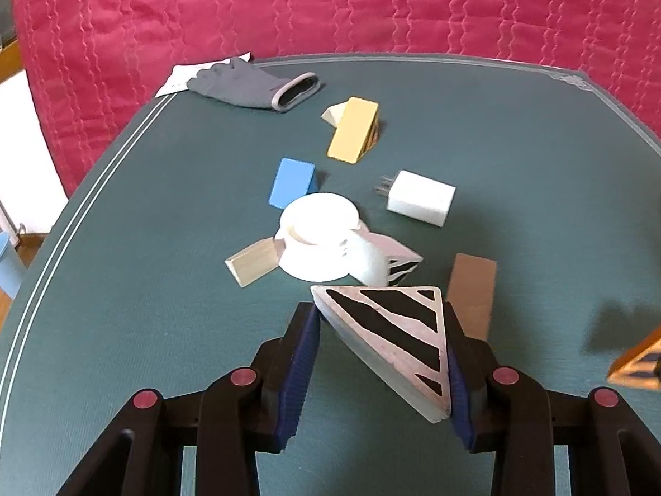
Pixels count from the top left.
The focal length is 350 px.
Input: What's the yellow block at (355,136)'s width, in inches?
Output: about 1.5 in
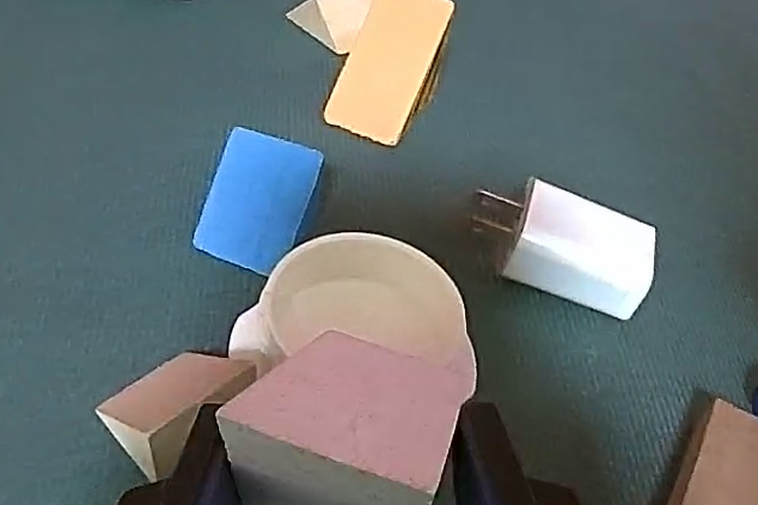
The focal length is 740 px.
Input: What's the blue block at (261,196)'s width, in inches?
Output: about 1.3 in
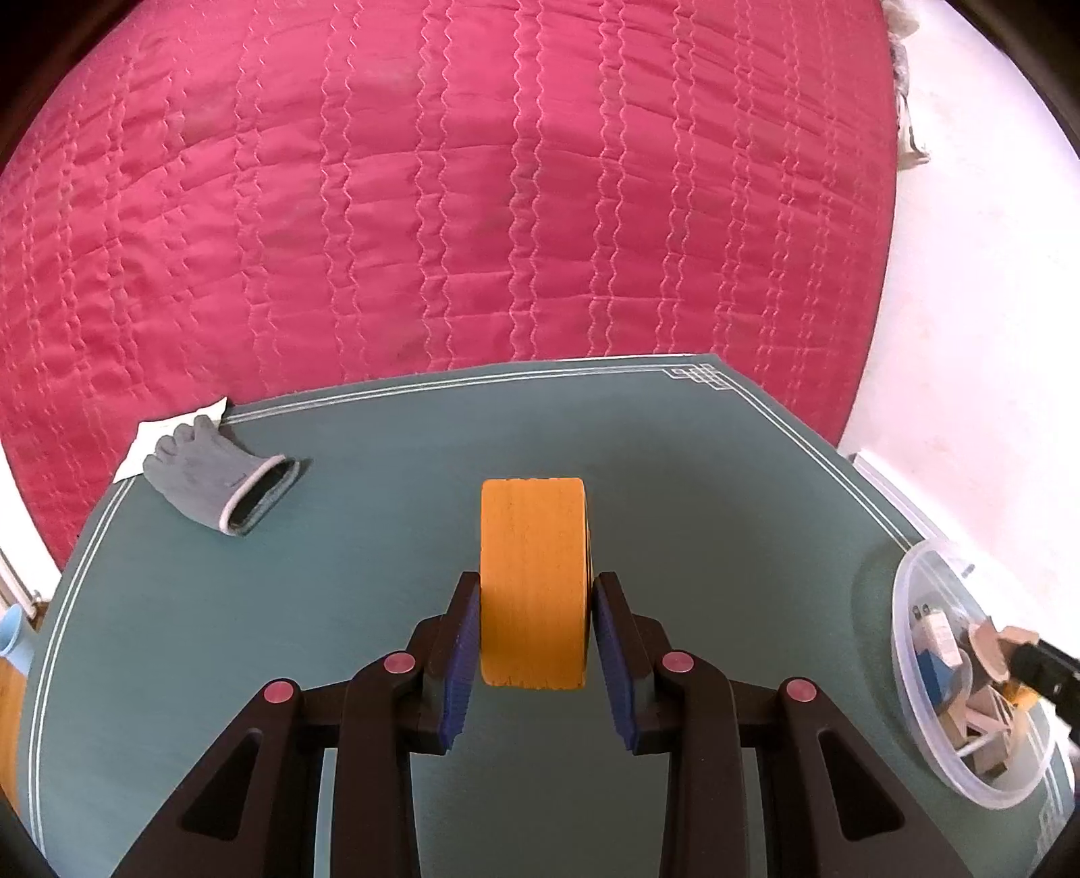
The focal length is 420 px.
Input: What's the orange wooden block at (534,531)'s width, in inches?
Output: about 1.1 in
